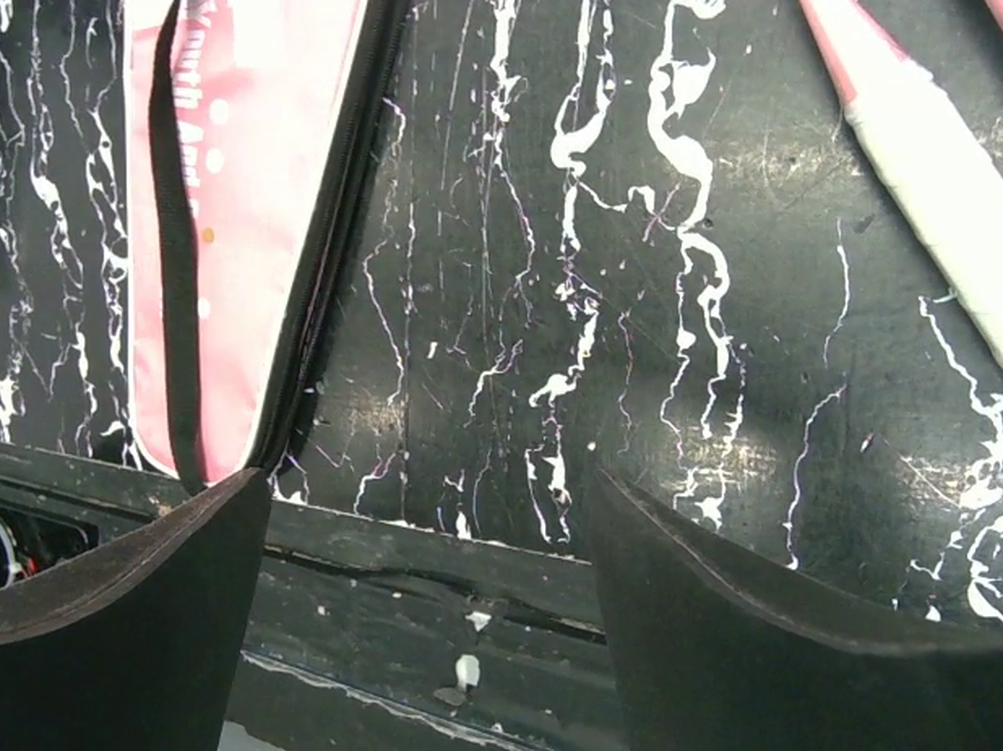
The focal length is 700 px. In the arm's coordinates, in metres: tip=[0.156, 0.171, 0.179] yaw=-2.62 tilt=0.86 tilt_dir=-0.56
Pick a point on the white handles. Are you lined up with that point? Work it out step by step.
White handles: pixel (953, 203)
Going straight down, the gripper lands at: (622, 397)
Error right in the picture: about 0.106 m
Error up in the picture: about 0.070 m
Picture right, in the arm's axes = (cos(yaw), sin(yaw)) = (cos(-2.62), sin(-2.62)) = (-0.867, -0.498)
Picture up, in the arm's axes = (-sin(yaw), cos(yaw)) = (0.498, -0.867)
Move = error right * picture right + error up * picture up = 0.106 * (-0.867, -0.498) + 0.070 * (0.498, -0.867) = (-0.057, -0.113) m
New position = tip + move = (0.156, 0.171) + (-0.057, -0.113) = (0.099, 0.058) m
Distance to move = sqrt((-0.057)^2 + (-0.113)^2) = 0.127 m
Lined up (within 0.02 m)? 0.127 >= 0.02, so no
